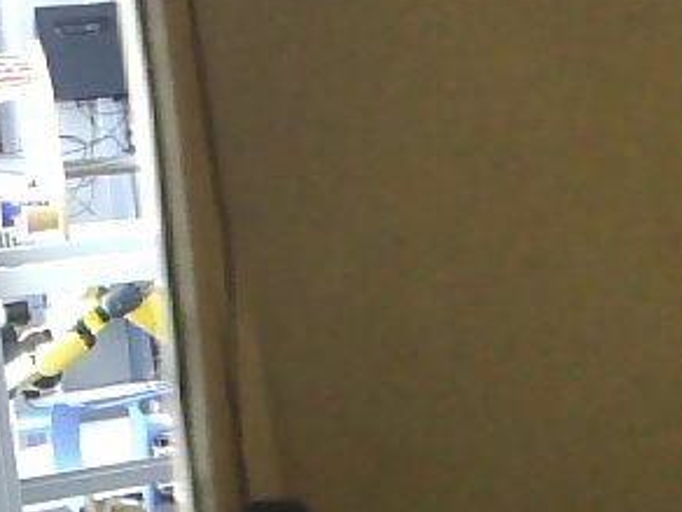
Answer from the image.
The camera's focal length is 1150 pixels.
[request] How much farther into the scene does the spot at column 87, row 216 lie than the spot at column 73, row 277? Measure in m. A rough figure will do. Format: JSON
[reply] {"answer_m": 2.8}
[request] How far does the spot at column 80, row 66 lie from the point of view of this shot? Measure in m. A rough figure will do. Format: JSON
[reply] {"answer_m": 4.6}
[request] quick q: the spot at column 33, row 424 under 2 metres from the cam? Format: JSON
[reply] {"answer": false}
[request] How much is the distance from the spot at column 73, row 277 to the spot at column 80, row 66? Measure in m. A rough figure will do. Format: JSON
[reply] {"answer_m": 2.9}
